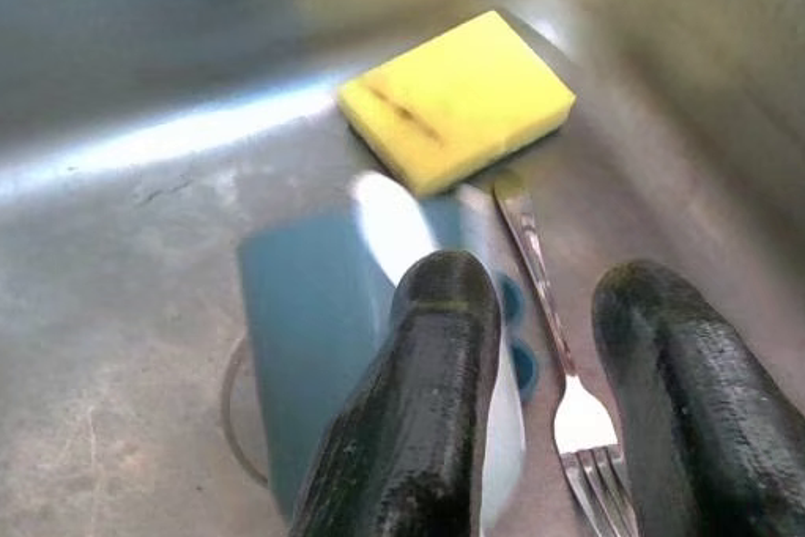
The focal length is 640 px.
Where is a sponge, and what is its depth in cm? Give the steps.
Position in the image: (468, 96)
Opposite edges: (372, 148), (538, 58)
Size in pixels = sqrt((538 - 372)^2 + (148 - 58)^2) = 189 px
Physical size ≈ 8.9 cm
Depth = focal length * physical size / size in pixels = 640 * 8.9 / 189 = 30.1 cm
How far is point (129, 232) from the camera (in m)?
0.262
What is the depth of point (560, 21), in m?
0.311
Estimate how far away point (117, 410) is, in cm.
23.0
